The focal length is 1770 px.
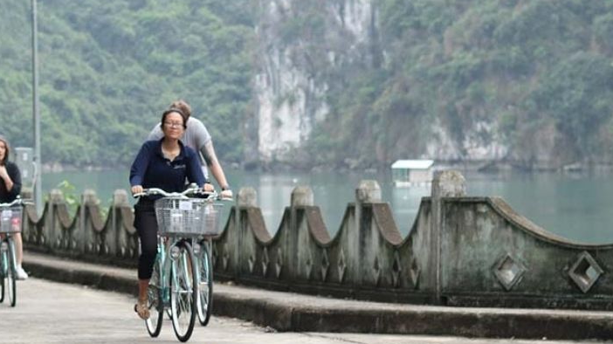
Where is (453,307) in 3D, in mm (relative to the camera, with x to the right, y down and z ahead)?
(1253, 1157, 15112)

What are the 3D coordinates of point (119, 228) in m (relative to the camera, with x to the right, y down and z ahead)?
(-2.69, 0.81, 25.36)

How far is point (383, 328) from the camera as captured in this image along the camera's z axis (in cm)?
1447

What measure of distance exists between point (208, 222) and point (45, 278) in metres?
12.5

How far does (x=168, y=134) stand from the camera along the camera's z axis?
13363 mm

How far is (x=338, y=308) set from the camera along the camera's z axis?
14.7 metres

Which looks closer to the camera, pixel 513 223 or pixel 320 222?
pixel 513 223

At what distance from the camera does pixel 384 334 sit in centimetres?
1437

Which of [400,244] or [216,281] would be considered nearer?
[400,244]

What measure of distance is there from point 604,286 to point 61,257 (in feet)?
51.4

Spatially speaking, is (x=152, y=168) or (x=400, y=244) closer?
(x=152, y=168)

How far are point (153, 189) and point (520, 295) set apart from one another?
3560 millimetres

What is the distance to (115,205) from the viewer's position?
25477 mm

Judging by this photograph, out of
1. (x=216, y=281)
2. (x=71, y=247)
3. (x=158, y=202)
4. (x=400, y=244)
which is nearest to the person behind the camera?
(x=158, y=202)

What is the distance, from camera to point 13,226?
1808 centimetres

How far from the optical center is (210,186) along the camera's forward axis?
43.3 feet

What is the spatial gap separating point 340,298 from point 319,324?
248 cm

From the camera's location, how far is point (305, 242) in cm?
1823

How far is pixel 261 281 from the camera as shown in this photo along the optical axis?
63.3ft

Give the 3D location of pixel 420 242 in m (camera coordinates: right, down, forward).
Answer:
(1.01, 0.62, 15.76)

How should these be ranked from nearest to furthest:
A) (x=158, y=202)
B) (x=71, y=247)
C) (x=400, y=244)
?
(x=158, y=202) → (x=400, y=244) → (x=71, y=247)

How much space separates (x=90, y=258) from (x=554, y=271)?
43.7 feet

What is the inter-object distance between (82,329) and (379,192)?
12.1ft
